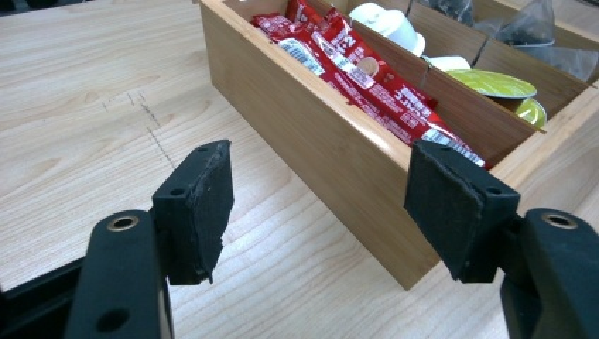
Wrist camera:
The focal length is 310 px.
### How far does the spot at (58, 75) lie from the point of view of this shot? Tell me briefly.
I'd estimate 26.9 centimetres.

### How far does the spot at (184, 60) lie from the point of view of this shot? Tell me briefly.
I'd estimate 29.8 centimetres.

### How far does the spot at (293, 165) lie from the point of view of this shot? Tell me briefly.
I'd estimate 21.7 centimetres.

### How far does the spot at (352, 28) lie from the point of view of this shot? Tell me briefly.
I'd estimate 21.8 centimetres.

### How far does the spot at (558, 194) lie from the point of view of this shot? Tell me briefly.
I'd estimate 22.6 centimetres.

